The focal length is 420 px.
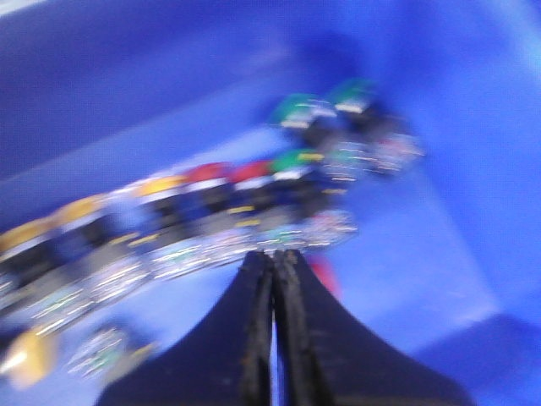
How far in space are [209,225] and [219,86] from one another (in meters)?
0.106

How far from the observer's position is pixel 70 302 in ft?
0.942

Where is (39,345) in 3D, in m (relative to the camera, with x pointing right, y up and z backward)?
(-0.153, -0.105, -0.279)

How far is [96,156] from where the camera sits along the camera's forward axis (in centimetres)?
33.8

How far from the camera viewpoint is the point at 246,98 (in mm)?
345

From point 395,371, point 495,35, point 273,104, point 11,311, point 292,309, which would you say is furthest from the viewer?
point 273,104

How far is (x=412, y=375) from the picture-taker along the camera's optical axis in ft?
0.200

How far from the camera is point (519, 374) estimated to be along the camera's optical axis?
0.286 metres

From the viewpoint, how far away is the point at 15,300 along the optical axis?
0.936 feet

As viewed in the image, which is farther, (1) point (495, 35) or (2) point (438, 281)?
(2) point (438, 281)

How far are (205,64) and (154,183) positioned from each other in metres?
0.095

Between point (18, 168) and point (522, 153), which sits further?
point (18, 168)

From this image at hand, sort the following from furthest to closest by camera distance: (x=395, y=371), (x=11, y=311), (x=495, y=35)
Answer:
(x=11, y=311) → (x=495, y=35) → (x=395, y=371)

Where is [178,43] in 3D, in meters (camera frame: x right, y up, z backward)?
(-0.057, 0.087, -0.257)

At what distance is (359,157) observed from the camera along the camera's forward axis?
31.7cm

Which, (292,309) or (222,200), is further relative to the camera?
(222,200)

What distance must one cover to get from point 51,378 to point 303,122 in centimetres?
25.8

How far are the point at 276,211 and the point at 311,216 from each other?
26mm

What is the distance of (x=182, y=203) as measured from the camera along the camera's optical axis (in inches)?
12.05

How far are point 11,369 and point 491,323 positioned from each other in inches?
13.06

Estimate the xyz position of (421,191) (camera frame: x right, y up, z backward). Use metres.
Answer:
(0.122, -0.004, -0.339)

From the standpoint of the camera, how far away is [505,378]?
0.936ft

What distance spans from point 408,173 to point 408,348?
13.3 cm
